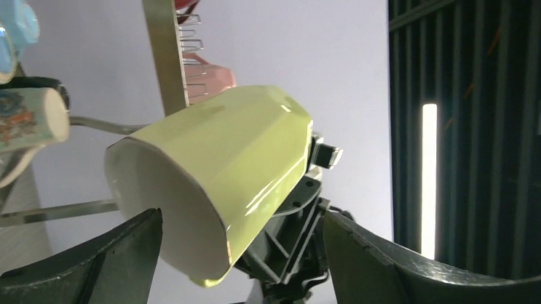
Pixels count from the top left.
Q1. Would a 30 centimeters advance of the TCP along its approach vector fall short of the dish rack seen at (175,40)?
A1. Nope

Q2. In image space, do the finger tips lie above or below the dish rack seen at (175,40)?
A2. Below

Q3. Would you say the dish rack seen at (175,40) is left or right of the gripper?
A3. left

